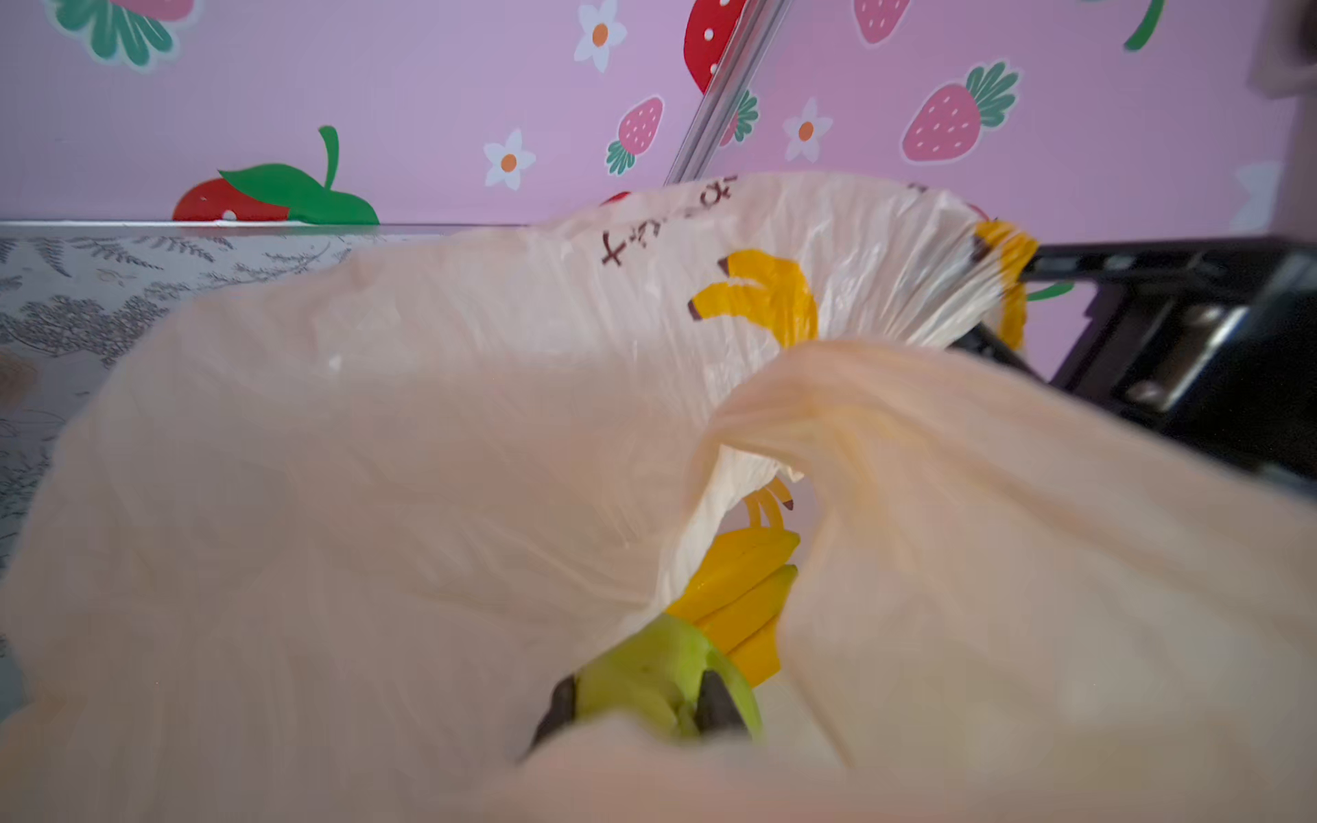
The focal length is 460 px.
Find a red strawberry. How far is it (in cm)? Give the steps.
Position in the image: (962, 110)
Endpoints: (940, 89), (979, 136)
Size in pixels = sqrt((979 - 940)^2 + (136 - 89)^2) = 61 px
True size: about 5.9 cm
Distance from the camera = focal length * true size / size in pixels = 460 * 5.9 / 61 = 44.5 cm
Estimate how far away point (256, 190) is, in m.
0.383
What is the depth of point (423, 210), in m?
0.482
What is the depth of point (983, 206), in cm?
45.4
